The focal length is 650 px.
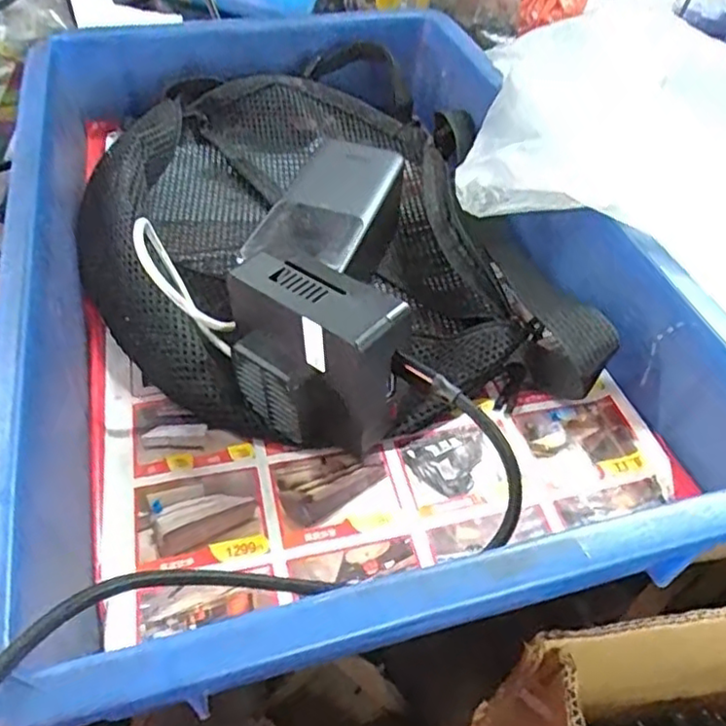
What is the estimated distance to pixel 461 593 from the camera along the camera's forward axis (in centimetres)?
19.1

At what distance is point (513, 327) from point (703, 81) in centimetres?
19.3

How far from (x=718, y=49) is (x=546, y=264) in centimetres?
15.9

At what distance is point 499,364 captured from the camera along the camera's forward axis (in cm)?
32.4

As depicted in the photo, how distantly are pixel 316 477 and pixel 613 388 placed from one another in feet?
0.514

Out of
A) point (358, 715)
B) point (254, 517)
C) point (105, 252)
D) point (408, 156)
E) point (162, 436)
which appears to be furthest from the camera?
point (358, 715)

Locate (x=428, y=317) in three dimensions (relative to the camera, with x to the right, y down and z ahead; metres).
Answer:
(0.037, -0.026, 0.372)

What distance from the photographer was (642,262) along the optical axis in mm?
303

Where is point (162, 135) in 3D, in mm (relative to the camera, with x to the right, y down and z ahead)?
(-130, -147, 422)

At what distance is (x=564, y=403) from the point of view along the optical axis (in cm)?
32.7

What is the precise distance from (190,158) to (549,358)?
27.1 centimetres

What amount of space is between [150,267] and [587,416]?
0.221 m

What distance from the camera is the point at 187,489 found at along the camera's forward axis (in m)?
0.292

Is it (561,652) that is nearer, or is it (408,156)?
(561,652)

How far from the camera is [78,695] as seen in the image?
17.0cm

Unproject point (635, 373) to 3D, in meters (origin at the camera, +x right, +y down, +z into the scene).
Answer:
(0.133, 0.005, 0.319)

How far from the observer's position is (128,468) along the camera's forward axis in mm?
299

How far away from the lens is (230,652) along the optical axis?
0.583 feet

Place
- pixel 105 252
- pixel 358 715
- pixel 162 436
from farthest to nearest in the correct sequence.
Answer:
pixel 358 715 > pixel 105 252 > pixel 162 436

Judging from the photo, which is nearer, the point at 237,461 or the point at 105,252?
the point at 237,461

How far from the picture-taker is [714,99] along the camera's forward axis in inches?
15.25

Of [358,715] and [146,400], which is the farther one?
[358,715]

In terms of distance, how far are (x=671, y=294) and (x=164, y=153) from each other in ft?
1.015
